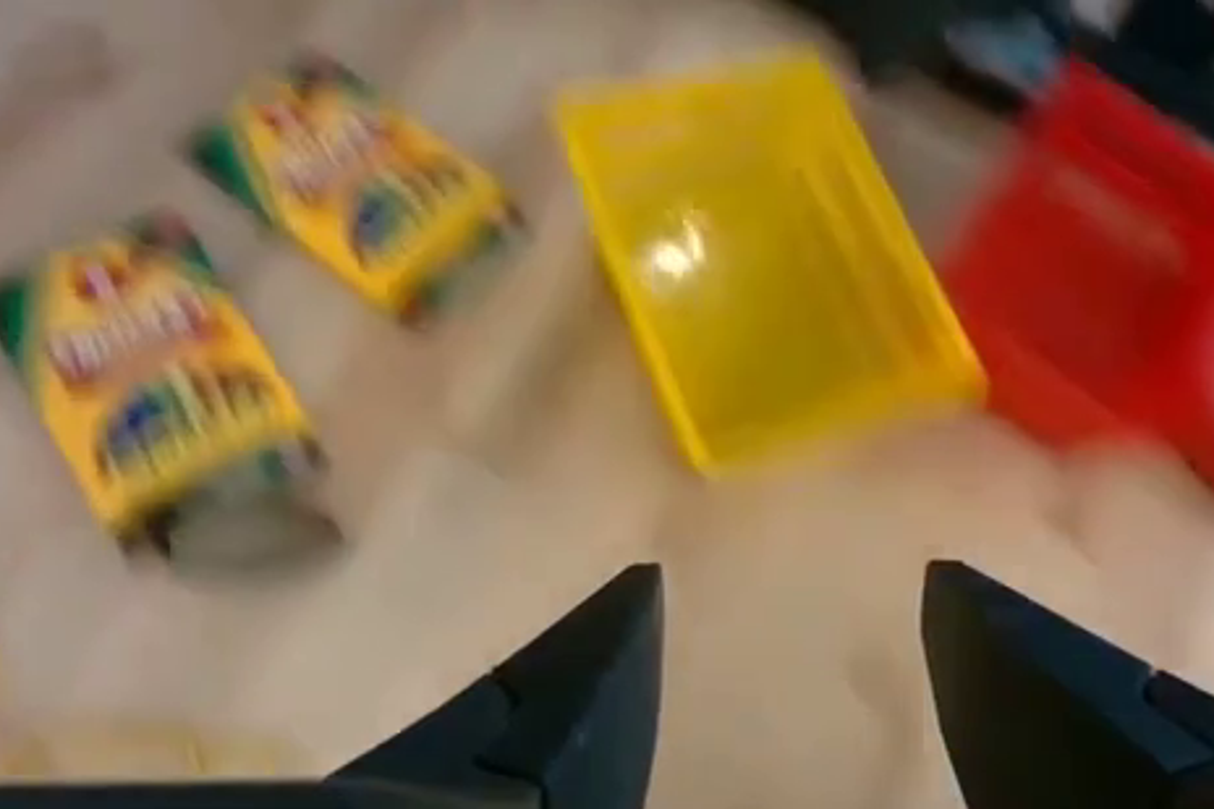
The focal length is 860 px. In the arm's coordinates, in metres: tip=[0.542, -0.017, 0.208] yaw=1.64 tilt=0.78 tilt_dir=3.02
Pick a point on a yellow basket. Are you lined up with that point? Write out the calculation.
Yellow basket: at (801, 341)
Where the gripper would land if lowered vertically: (652, 758)
Gap right in the picture ≈ 0.056 m
Gap up in the picture ≈ 0.170 m
Picture right, in the arm's axes = (cos(yaw), sin(yaw)) = (cos(1.64), sin(1.64)) = (-0.069, 0.998)
Picture up, in the arm's axes = (-sin(yaw), cos(yaw)) = (-0.998, -0.069)
Move = gap right × picture right + gap up × picture up = 0.056 × (-0.069, 0.998) + 0.170 × (-0.998, -0.069) = (-0.174, 0.044) m
Target = tip + move = (0.542, -0.017) + (-0.174, 0.044) = (0.368, 0.027) m
Length of the move = √((-0.174)² + 0.044²) = 0.179 m
Lined up (within 0.02 m)? 0.179 ≥ 0.02, so no
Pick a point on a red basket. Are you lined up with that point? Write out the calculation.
Red basket: at (1097, 265)
Where the gripper would land if lowered vertically: (652, 758)
Gap right in the picture ≈ 0.204 m
Gap up in the picture ≈ 0.228 m
Picture right, in the arm's axes = (cos(yaw), sin(yaw)) = (cos(1.64), sin(1.64)) = (-0.069, 0.998)
Picture up, in the arm's axes = (-sin(yaw), cos(yaw)) = (-0.998, -0.069)
Move = gap right × picture right + gap up × picture up = 0.204 × (-0.069, 0.998) + 0.228 × (-0.998, -0.069) = (-0.242, 0.188) m
Target = tip + move = (0.542, -0.017) + (-0.242, 0.188) = (0.300, 0.171) m
Length of the move = √((-0.242)² + 0.188²) = 0.306 m
Lined up (within 0.02 m)? 0.306 ≥ 0.02, so no
